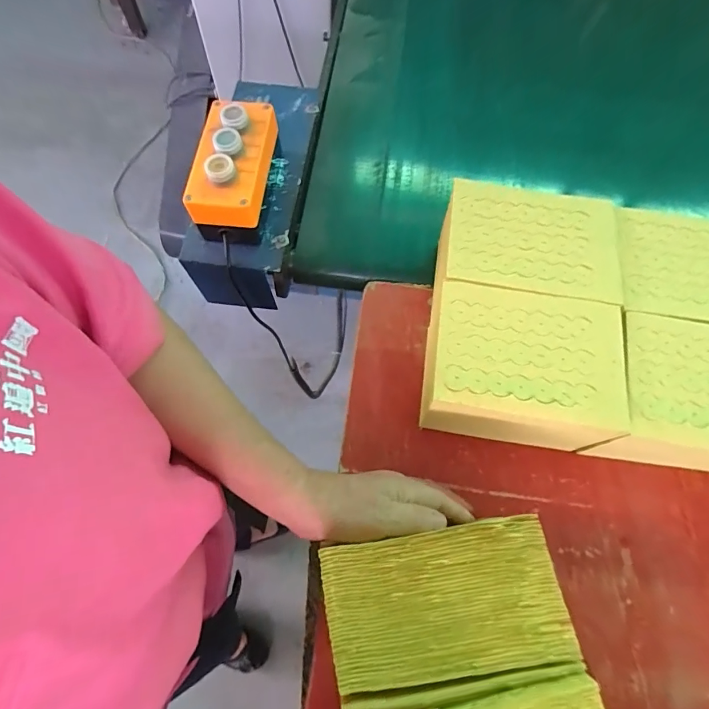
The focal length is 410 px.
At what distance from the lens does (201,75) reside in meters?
1.046

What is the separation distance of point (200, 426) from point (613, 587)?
403mm

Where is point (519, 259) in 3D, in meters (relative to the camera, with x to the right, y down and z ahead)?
(0.155, -0.089, 0.388)

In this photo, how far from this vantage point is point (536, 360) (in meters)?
0.357

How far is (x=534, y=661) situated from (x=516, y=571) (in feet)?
0.173

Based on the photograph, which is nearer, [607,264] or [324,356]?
[607,264]

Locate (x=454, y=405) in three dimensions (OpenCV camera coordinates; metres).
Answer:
(0.084, 0.042, 0.348)

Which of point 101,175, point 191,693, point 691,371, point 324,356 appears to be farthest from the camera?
point 101,175

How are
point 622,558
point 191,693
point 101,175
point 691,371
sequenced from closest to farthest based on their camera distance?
point 691,371, point 622,558, point 191,693, point 101,175

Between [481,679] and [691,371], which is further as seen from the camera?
[691,371]

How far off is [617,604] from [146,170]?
171.8 cm

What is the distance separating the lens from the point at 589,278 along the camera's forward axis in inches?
15.08

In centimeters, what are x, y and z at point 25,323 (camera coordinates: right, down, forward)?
(-15.1, -1.4, 18.9)

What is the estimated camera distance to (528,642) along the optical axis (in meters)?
0.273

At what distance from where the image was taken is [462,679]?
266 mm

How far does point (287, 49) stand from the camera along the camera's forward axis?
97.6 cm

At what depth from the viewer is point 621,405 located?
34.6cm

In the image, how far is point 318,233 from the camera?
523 mm

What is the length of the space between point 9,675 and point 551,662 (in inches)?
11.53

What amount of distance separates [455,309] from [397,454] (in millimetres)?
158

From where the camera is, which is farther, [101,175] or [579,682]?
[101,175]

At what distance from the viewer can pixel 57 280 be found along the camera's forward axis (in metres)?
0.239

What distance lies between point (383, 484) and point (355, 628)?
0.320 feet
